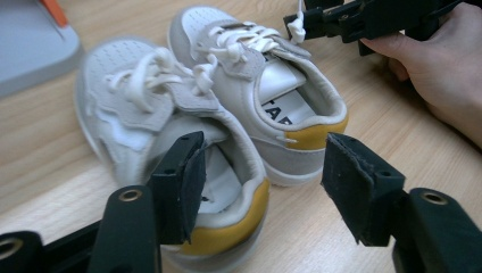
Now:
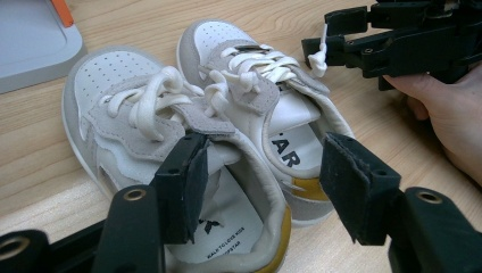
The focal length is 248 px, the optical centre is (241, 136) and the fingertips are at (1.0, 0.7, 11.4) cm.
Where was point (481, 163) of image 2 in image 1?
[459, 110]
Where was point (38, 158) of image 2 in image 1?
[53, 147]
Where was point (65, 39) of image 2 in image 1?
[62, 39]
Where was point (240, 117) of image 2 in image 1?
[232, 86]
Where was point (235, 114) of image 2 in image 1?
[227, 84]
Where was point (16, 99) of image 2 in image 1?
[25, 98]
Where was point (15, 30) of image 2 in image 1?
[15, 35]
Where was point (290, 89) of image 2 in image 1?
[275, 58]
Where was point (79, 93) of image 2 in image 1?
[88, 76]
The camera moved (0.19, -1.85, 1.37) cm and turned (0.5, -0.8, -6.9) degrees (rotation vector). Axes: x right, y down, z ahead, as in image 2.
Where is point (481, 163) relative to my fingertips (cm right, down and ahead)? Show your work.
In image 1: (459, 110)
Lens distortion: small
With the camera's turn undone = (459, 110) rotated by (-0.5, 0.8, 6.9) degrees = (467, 139)
Disparity in y = 139 - 163 = -24 px
Pixels from centre = 139 - 136 = 3 px
Depth = (focal length * move down - pixels from centre * move ahead) / disparity = (248 * (-1.85) - 3 * 1.37) / (-24) = (-458.8 - 4.11) / (-24) = -462.91 / (-24) = 19.3 cm
Right of the camera ≈ 18.9 cm
Down from the camera ≈ 2.1 cm
From the fingertips = (right, down, depth) - fingertips = (18.9, 2.1, 19.3) - (1.0, 0.7, 11.4) = (17.9, 1.4, 7.9) cm
Between the fingers? no
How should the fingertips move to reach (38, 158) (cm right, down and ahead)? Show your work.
In image 1: (53, 147)
Lens distortion: small
With the camera's turn undone = (53, 147) rotated by (-0.5, 0.8, 6.9) degrees = (58, 127)
Disparity in y = 127 - 158 = -31 px
Pixels from centre = 127 - 136 = -9 px
Depth = (focal length * move down - pixels from centre * move ahead) / disparity = (248 * (-1.85) - (-9) * 1.37) / (-31) = (-458.8 - (-12.33)) / (-31) = -446.47 / (-31) = 14.4 cm
Right of the camera ≈ -12.0 cm
Down from the camera ≈ 1.3 cm
From the fingertips = (right, down, depth) - fingertips = (-12.0, 1.3, 14.4) - (1.0, 0.7, 11.4) = (-13.0, 0.6, 3.0) cm
Between the fingers? no
